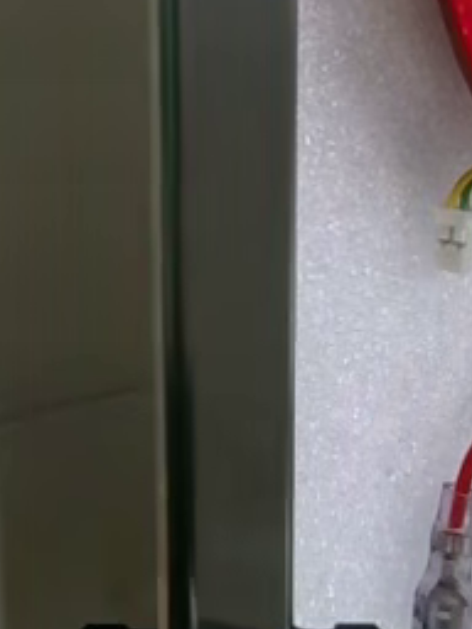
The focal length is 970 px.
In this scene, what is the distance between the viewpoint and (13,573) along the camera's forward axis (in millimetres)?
113

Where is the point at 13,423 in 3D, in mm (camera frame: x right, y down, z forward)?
(-24, 12, 109)

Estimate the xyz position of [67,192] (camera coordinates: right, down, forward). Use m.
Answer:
(-0.018, -0.013, 0.105)

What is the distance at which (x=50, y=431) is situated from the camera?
0.365 feet

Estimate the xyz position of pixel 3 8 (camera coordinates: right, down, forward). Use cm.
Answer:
(-2.4, -3.1, 9.6)

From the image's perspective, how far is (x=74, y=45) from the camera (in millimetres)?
101

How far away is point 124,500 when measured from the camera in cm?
11.9

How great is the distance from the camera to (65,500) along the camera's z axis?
0.376 ft

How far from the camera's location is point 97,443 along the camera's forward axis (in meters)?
0.115

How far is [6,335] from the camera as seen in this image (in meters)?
0.105

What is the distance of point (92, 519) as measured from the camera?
0.385 feet

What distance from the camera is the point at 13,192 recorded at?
0.102 meters
